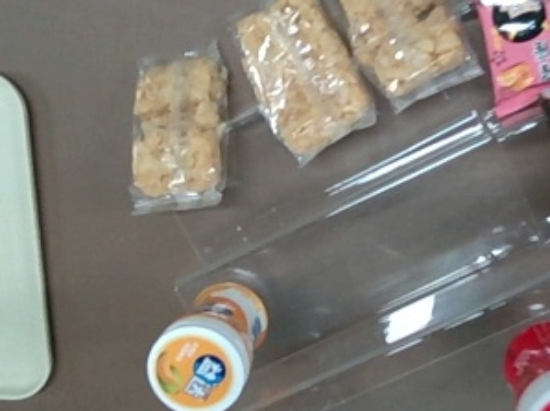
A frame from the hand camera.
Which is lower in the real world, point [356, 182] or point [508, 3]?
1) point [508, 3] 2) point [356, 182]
2)
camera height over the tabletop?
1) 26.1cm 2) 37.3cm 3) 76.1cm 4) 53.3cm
4)
